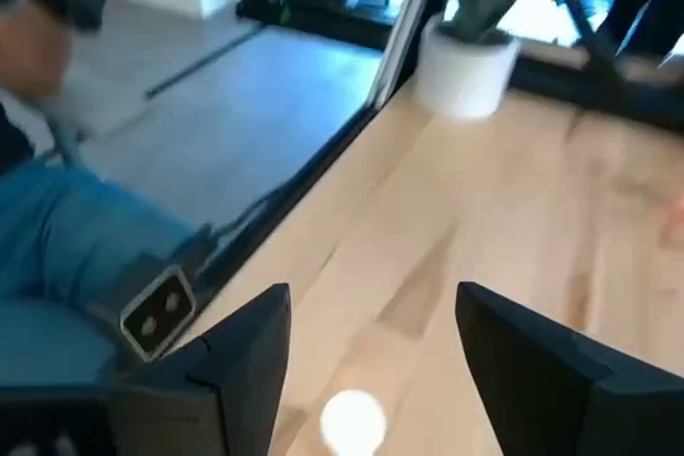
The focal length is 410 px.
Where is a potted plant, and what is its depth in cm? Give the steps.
Pixel: (469, 51)
Opposite edges: (421, 50), (513, 64)
Size in the image = sqrt((513 - 421)^2 + (64 - 50)^2) = 93 px
Actual size ≈ 9.1 cm
Distance = focal length * actual size / size in the image = 410 * 9.1 / 93 = 40.1 cm
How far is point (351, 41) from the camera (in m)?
0.532
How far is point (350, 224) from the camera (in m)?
0.324
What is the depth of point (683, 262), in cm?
30.7
